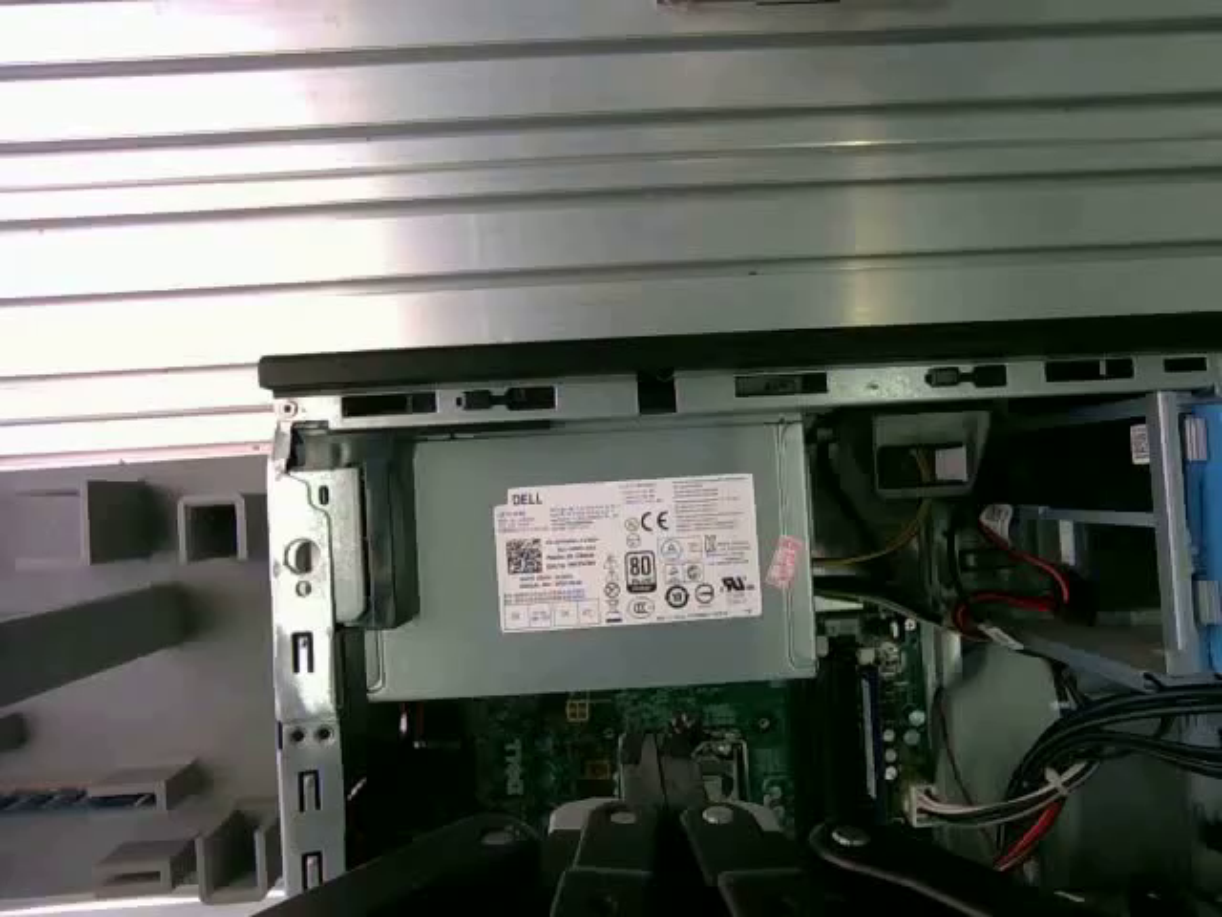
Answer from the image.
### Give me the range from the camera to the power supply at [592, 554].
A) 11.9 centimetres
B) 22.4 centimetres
B)

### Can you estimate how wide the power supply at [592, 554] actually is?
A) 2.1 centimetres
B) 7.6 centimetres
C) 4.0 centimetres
B)

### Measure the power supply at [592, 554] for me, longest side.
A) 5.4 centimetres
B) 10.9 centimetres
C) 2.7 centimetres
B)

